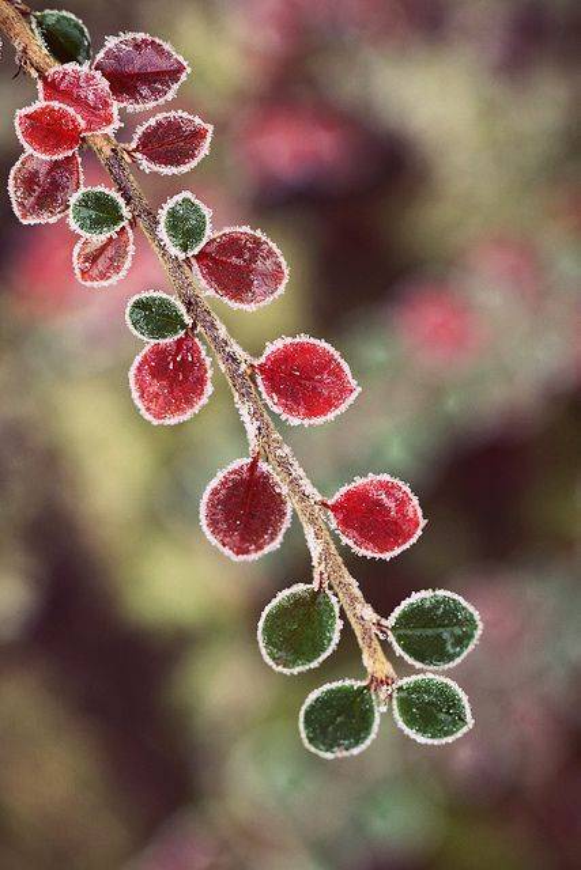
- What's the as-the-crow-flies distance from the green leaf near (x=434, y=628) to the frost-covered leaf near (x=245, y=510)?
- 0.9 inches
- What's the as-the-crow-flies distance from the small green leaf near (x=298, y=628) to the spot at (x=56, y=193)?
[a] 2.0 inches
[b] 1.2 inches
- [a] 2.0 inches
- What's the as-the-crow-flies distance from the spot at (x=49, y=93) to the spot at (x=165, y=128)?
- 0.5 inches
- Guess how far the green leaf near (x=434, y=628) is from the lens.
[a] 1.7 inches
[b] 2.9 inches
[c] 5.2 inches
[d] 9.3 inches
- [c] 5.2 inches
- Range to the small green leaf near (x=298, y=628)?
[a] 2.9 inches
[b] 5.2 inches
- [b] 5.2 inches
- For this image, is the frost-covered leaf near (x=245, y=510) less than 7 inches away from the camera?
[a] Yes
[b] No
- [a] Yes
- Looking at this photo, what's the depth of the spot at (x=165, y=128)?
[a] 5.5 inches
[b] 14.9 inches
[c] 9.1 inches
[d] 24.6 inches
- [a] 5.5 inches
